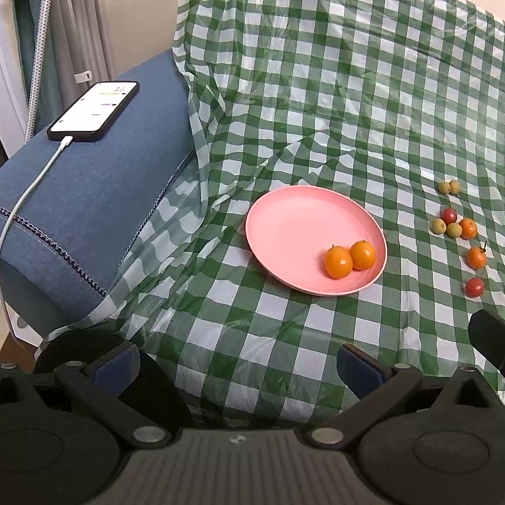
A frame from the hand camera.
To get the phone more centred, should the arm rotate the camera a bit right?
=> no
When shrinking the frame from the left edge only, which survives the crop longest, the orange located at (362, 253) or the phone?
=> the orange
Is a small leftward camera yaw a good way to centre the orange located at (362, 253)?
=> no
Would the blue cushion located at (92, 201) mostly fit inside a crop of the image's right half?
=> no
